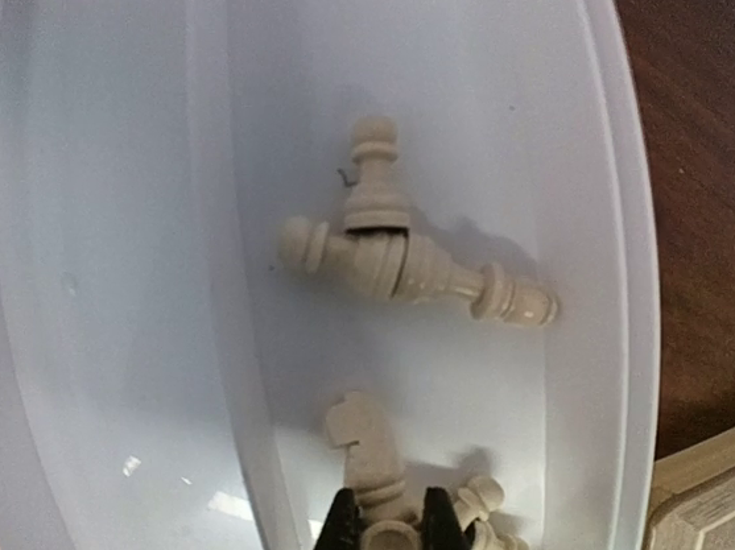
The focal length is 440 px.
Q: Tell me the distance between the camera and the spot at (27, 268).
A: 4.0 in
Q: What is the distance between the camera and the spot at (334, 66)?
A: 4.2 in
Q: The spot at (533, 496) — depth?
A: 4.6 in
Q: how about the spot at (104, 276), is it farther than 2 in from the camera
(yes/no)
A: yes
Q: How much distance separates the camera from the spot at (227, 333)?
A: 4.2 in
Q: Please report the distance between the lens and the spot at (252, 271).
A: 4.2 in
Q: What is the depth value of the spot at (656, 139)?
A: 4.7 in
